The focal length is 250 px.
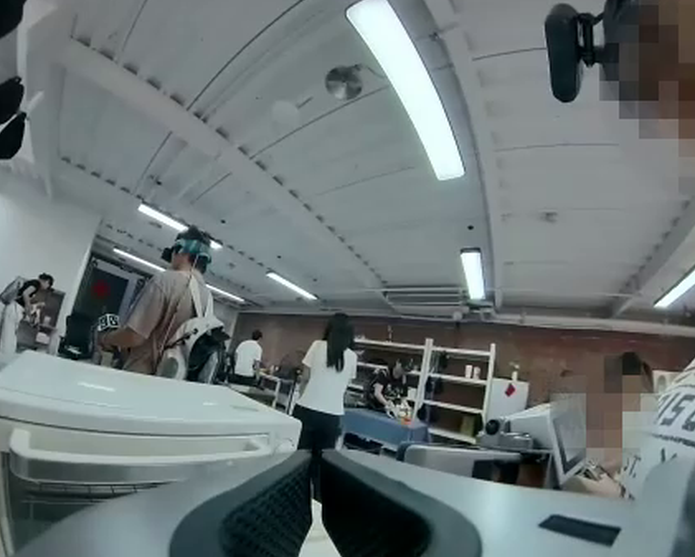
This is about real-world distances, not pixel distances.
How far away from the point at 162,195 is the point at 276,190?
70.32 inches

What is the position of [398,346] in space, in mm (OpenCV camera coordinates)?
(880, 1115, 4082)

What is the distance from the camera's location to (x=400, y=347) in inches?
161.19

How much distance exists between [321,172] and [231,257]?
2.677 metres

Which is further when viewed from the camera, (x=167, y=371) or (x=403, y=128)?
(x=403, y=128)

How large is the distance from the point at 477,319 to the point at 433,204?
7.521ft

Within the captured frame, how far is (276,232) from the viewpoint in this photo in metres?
3.463

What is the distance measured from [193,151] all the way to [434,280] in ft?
11.938

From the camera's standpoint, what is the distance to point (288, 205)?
269.4 cm

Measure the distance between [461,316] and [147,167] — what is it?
15.704ft

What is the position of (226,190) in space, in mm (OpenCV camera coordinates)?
(-1369, -1075, 2711)

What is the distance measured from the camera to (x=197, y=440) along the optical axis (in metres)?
0.219

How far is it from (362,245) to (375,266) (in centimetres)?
64.9

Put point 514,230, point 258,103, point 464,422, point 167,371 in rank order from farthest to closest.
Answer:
point 464,422 → point 514,230 → point 258,103 → point 167,371

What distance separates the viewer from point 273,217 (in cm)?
313.6

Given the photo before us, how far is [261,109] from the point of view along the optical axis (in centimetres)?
175.2

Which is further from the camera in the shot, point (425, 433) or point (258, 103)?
point (425, 433)

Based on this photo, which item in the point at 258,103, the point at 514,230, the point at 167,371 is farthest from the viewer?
the point at 514,230

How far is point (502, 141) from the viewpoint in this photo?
5.344 feet

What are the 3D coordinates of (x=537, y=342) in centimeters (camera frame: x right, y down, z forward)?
(291.5, 84.3, 331.7)

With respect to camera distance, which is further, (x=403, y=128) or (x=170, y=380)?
(x=403, y=128)

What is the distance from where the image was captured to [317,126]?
1.871 meters

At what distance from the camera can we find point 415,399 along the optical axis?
3449 mm
